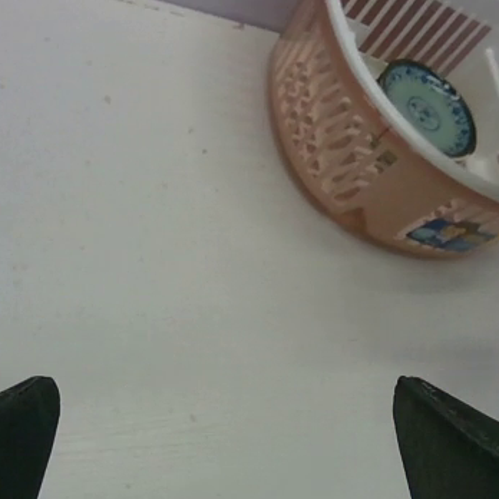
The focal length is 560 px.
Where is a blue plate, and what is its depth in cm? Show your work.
Position in the image: (426, 106)
Opposite edges: (390, 63), (474, 147)
Span in the image = sqrt((474 - 390)**2 + (147 - 63)**2) = 119 px
Actual span ~ 14.9 cm
Distance = focal length * actual span / span in the image = 560 * 14.9 / 119 = 70.1 cm
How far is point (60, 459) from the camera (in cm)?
40.3
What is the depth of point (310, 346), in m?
0.542
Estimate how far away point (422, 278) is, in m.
0.651
